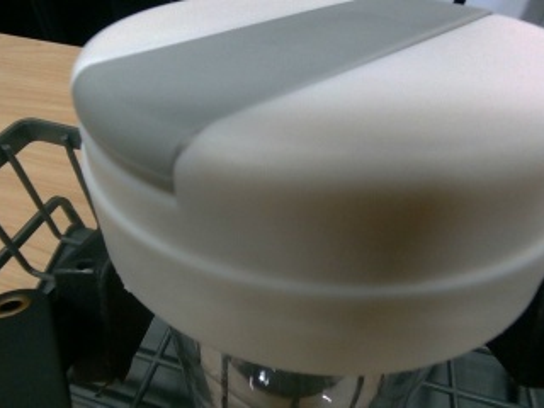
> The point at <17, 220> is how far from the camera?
Roughly 9.4 inches.
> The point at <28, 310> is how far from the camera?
Roughly 2.4 inches.
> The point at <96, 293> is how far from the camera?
Roughly 2.7 inches.
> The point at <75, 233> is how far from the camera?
Roughly 7.4 inches.
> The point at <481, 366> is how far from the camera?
Roughly 7.2 inches.
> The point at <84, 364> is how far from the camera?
Roughly 2.9 inches.
